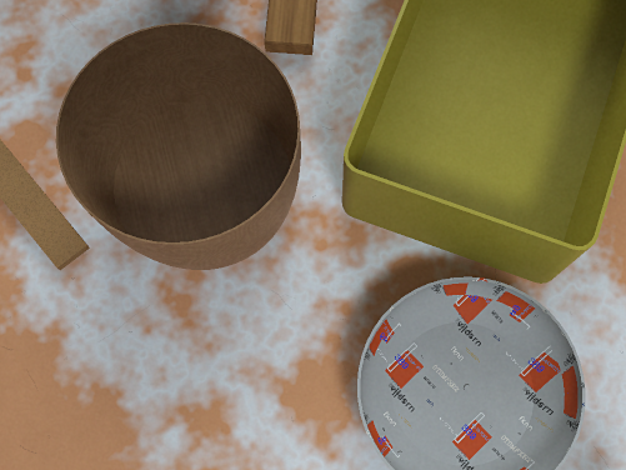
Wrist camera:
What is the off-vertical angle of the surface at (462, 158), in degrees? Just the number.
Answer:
90
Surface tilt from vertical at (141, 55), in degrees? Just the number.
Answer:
2
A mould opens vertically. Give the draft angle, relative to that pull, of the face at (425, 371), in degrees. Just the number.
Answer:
90
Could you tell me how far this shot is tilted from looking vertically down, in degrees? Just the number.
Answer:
19
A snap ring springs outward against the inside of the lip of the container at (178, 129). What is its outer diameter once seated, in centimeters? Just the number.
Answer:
12.3
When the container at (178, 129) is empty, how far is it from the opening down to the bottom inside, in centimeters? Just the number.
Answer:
7.1
